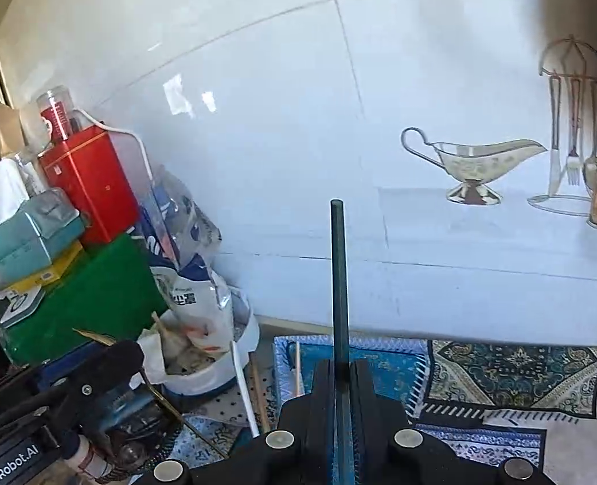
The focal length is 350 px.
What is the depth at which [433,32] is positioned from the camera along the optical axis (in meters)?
0.24

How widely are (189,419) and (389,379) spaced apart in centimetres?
29.9

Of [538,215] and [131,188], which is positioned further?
[131,188]

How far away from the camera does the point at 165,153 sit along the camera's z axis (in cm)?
47.8

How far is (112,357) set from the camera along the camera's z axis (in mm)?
153

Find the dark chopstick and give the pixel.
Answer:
(337, 277)

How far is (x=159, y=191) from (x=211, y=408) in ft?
1.01

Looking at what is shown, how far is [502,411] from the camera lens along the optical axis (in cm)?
35.2

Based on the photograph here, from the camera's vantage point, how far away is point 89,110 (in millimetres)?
505

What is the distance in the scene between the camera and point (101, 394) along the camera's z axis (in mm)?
138

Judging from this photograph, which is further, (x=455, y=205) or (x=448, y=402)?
(x=448, y=402)

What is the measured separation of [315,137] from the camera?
36.0cm

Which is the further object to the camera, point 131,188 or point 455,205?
point 131,188

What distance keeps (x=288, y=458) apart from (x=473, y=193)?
310mm

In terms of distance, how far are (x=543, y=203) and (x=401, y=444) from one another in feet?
0.99

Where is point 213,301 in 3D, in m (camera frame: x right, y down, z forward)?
(-0.109, 0.073, 0.437)

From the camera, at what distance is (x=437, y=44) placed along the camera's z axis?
0.25 metres

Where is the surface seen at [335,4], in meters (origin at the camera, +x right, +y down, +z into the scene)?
(0.026, -0.218, 0.267)
